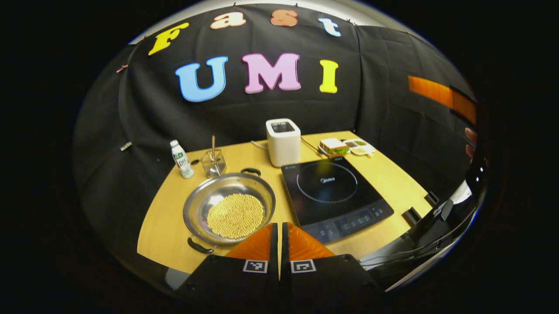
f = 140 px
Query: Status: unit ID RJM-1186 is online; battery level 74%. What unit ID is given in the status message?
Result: The unit ID given is RJM-1186.
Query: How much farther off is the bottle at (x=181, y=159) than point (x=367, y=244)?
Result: roughly 281 mm
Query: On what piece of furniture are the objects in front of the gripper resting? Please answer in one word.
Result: Table
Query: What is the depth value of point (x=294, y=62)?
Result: roughly 682 mm
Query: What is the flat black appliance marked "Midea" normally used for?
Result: It is normally used for heating cookware in order to cook food.
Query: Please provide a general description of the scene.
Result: A wide-angle view shows a metal pan holding small yellowish pieces, a black electric cooktop, a white bottle and a white box-shaped item in front of a two-fingered gripper. Behind them hangs a dark curtain decorated with large colourful letters that spell "Fast UMI".
